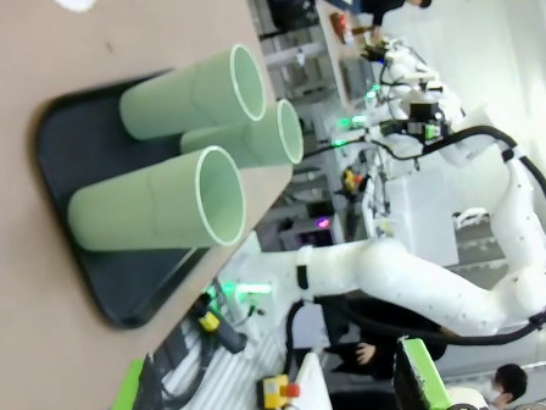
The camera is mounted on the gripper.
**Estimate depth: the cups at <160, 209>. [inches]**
Roughly 14.0in.

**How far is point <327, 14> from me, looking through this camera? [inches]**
Looks like 84.5in.

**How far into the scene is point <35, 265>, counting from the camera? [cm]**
The depth is 36.2cm.

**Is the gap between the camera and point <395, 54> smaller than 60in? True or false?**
false

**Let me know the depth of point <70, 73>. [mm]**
Maybe 433mm.

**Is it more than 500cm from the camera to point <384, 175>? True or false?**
false

